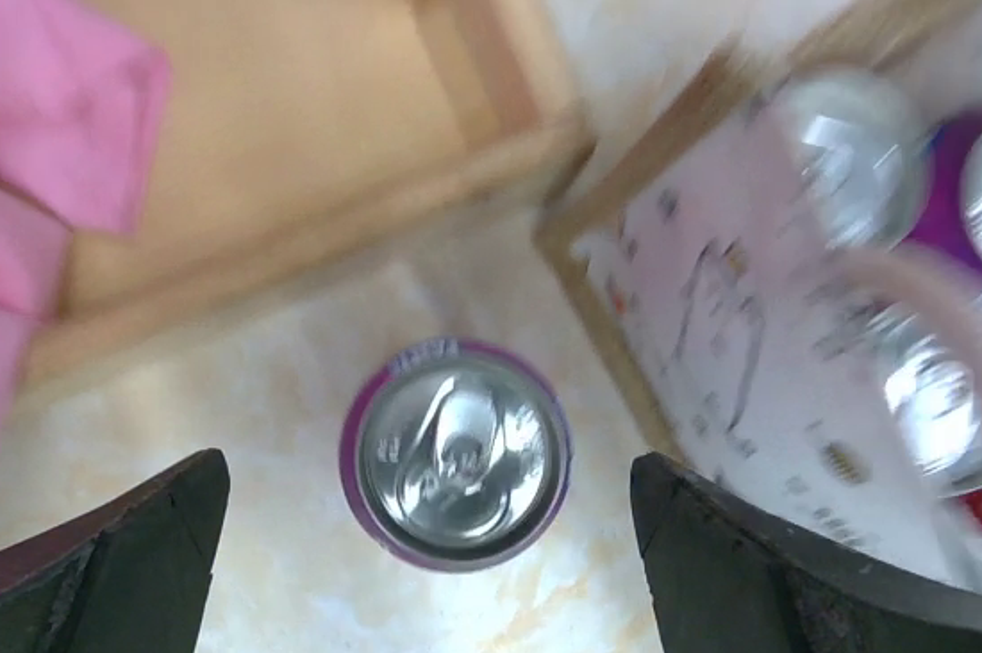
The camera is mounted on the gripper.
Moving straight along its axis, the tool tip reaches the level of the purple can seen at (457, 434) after 2.4cm.
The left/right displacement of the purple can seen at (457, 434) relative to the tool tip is 0.7cm right.
